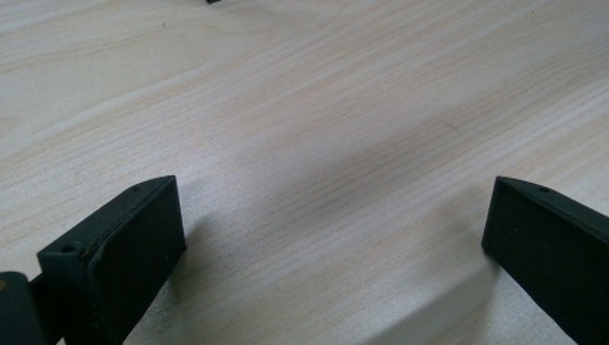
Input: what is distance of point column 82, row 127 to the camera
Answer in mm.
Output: 117 millimeters
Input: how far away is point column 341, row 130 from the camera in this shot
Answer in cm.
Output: 11.6 centimeters
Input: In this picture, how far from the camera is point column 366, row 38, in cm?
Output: 13.7 centimeters
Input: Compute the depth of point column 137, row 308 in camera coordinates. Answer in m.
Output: 0.064 meters
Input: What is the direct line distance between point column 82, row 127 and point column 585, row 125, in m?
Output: 0.190 meters
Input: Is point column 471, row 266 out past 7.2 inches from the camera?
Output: no
